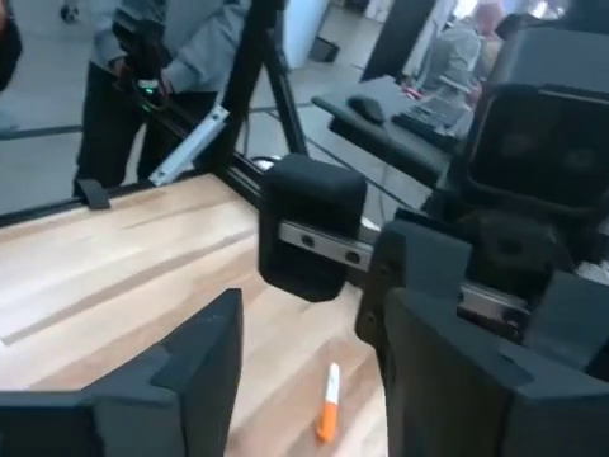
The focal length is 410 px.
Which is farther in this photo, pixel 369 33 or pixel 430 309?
pixel 369 33

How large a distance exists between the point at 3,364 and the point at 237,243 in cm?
29.4

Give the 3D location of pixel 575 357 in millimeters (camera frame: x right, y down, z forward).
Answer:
(73, 35, 116)

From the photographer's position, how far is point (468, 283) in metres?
0.150

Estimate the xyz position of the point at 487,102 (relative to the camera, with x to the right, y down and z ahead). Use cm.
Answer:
(5.8, -4.0, 13.5)

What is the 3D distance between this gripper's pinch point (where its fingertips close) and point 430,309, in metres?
0.030

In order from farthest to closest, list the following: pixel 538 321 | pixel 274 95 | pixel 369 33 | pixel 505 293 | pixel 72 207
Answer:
1. pixel 369 33
2. pixel 274 95
3. pixel 72 207
4. pixel 505 293
5. pixel 538 321

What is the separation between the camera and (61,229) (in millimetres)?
442

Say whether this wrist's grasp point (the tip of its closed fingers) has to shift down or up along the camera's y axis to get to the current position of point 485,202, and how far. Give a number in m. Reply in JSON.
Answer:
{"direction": "up", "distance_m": 0.028}

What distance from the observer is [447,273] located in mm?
132

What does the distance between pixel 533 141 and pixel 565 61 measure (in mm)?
24

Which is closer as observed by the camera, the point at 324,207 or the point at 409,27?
the point at 324,207

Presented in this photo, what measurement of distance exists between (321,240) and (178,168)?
0.475m

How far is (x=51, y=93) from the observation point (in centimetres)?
201.1

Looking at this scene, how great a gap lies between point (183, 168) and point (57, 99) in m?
1.839

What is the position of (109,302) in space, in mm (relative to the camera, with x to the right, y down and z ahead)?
(-194, 74, 396)

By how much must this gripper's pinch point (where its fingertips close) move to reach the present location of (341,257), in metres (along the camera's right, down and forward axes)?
(0.012, -0.007, 0.058)

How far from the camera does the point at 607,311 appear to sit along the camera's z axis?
120 millimetres

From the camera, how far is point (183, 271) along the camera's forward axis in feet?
1.537

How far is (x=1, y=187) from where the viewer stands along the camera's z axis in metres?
1.411

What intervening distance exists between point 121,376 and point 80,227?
18.02 inches

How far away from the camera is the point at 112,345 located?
0.361 meters

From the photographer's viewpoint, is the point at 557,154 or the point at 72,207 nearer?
the point at 557,154

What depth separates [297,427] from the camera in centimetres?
37.5

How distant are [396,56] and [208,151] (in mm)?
3564

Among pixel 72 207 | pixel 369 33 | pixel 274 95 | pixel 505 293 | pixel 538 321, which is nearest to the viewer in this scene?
pixel 538 321

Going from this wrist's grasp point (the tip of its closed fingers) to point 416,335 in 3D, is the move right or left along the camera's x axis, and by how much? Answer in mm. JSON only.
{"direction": "right", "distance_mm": 21}
